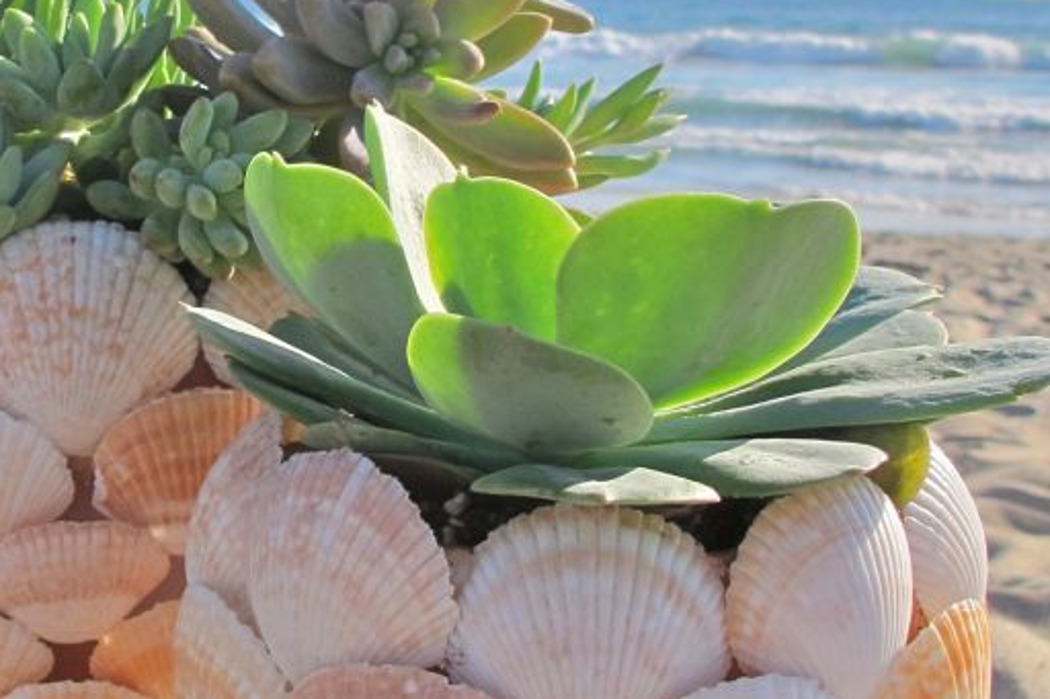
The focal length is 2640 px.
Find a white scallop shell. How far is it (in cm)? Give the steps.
Pixel: (591, 622)
Opposite edges: (458, 630), (724, 615)
Span in the image = √((724 - 458)² + (630 - 615)²) = 266 px
True span ≈ 4.5 cm
Depth = focal length × true span / span in the image = 2640 × 4.5 / 266 = 44.7 cm
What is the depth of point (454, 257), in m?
0.482
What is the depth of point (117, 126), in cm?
59.1
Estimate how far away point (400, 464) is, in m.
0.472
